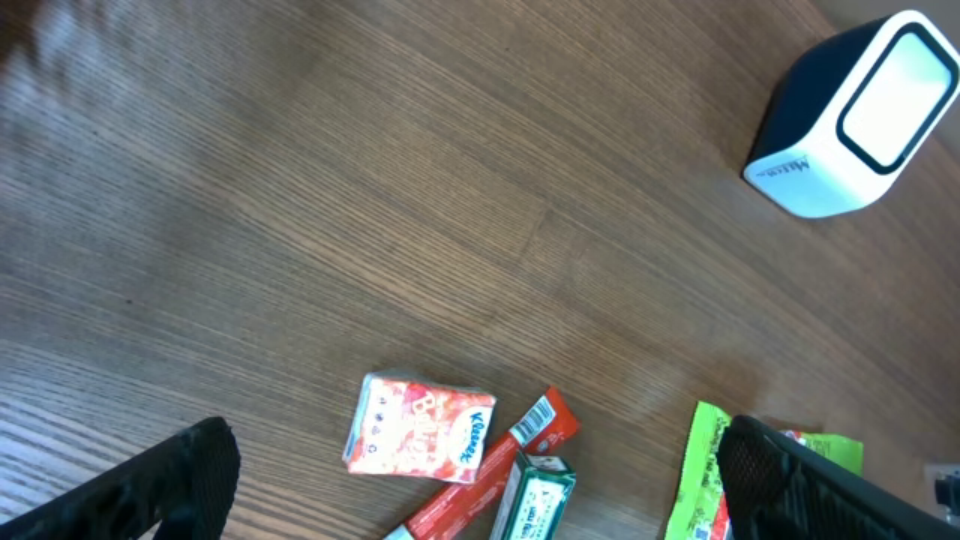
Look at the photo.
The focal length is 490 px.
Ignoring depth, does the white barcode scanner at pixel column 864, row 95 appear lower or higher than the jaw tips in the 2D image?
The white barcode scanner at pixel column 864, row 95 is higher in the 2D image.
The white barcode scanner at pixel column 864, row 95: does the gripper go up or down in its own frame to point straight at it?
Shift up.
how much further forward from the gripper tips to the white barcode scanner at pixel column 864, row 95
Still 10.7 inches.
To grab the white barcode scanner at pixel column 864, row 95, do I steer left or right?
Right, that's it.
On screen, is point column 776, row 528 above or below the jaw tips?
Point column 776, row 528 appears below the jaw tips in the photo.
